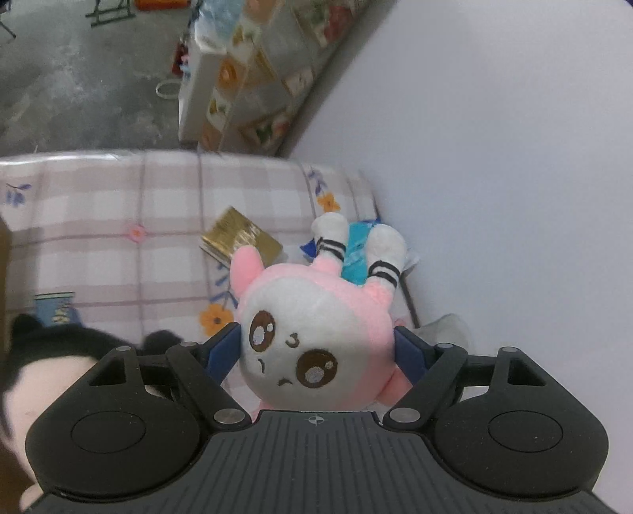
1. distance from camera to point (362, 59) (m)? Roughly is fine.
0.45
2. Please report the distance between the lens and point (120, 274). Answer in m. Roughly is fine.
0.24
3. How far away from the viewer does point (499, 217) sit (m)? Roughly is fine.
0.30
4. Tell me the depth offset from point (158, 198) to point (227, 145). Answer in m. Roughly is fine.
0.33
5. How far back from the lens is point (563, 353) (m)? Roughly is fine.
0.23
